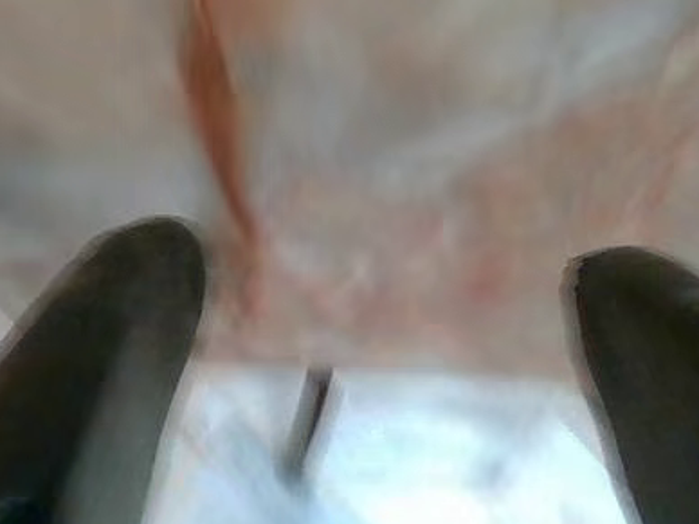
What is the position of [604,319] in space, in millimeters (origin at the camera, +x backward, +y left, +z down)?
(-92, -31, 7)

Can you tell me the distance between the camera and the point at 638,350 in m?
0.08

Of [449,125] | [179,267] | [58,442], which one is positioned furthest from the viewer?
[449,125]

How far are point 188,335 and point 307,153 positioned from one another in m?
0.19

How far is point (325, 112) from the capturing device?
0.817 ft

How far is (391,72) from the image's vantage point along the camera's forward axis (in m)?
0.23

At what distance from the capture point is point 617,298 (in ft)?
0.29

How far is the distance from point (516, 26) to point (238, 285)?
0.819ft

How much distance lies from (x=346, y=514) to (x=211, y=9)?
25.25 inches

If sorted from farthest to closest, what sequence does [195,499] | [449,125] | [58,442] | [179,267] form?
1. [195,499]
2. [449,125]
3. [179,267]
4. [58,442]

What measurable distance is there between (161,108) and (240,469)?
0.56 metres

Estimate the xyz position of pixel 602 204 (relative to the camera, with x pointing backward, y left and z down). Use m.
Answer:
(-0.322, -0.110, -0.026)

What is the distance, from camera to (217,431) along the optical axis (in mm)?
754

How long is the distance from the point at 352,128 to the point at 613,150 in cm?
10.1

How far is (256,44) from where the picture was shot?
0.702 feet

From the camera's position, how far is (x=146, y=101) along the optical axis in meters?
0.24

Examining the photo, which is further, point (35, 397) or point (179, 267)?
point (179, 267)

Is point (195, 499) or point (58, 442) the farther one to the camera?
point (195, 499)

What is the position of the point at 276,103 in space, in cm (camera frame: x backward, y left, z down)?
(-24.4, 2.5, -5.4)

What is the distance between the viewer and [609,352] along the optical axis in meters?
0.09

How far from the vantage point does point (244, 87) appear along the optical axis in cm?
23.5
